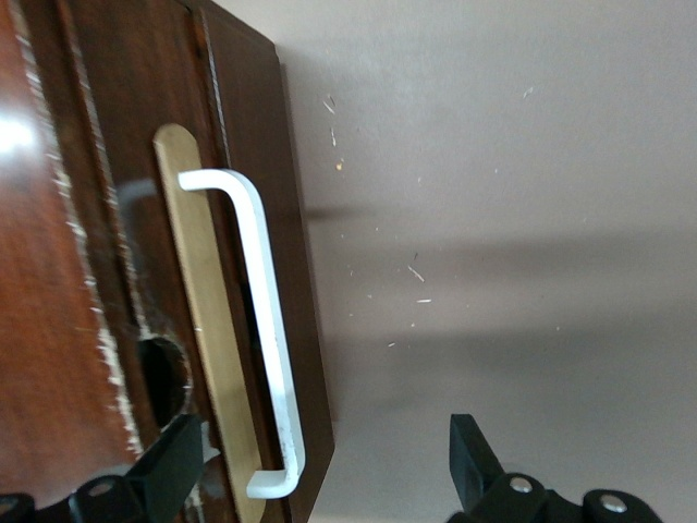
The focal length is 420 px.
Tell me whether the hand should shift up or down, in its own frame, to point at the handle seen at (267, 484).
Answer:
Down.
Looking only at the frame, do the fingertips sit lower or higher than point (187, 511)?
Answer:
Higher.
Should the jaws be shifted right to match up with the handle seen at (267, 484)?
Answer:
No.
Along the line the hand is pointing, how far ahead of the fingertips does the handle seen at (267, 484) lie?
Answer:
Roughly 4.7 centimeters.
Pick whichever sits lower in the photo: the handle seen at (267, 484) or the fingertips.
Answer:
The handle seen at (267, 484).
